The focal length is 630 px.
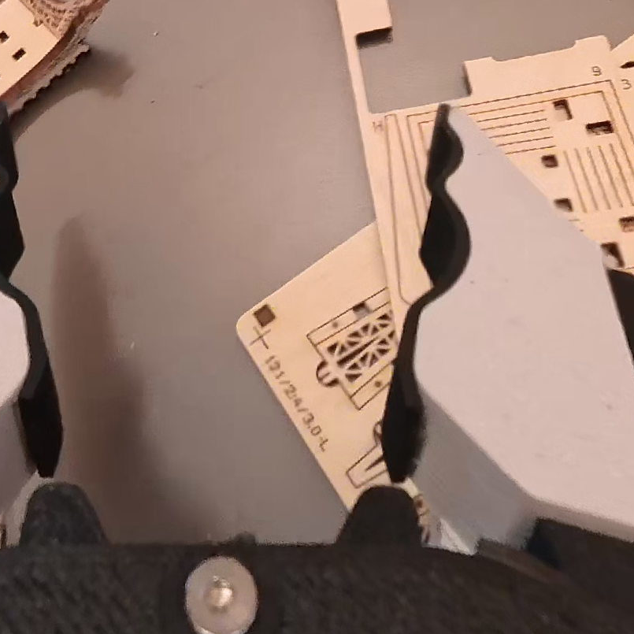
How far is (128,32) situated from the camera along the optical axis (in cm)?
17.8

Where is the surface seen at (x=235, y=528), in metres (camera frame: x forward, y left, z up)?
(0.153, 0.020, -0.043)

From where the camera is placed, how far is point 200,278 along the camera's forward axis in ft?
0.534

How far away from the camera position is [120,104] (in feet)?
0.572

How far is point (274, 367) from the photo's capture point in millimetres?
154

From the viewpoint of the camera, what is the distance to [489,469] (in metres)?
0.072

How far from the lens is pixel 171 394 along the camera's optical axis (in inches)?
6.27

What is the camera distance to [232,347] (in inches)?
6.27

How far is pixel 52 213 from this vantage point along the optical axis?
0.559ft

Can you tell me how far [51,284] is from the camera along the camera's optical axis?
16.7 centimetres
